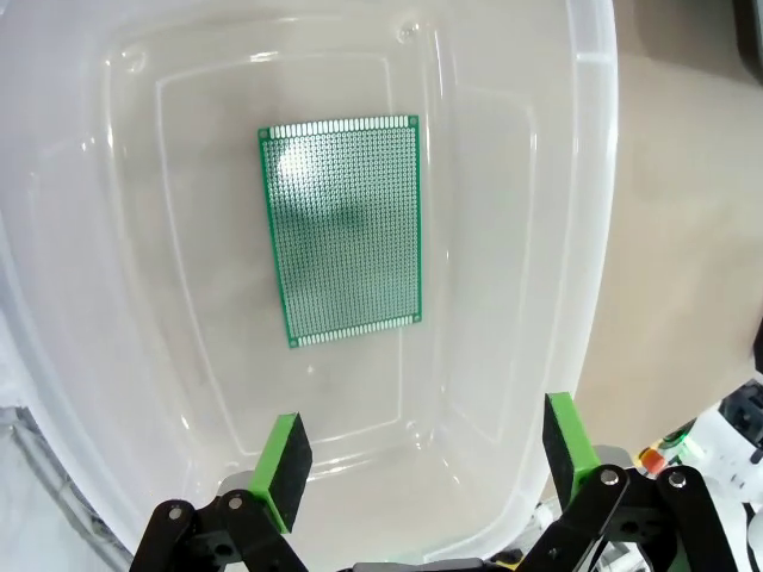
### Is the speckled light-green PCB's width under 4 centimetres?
No.

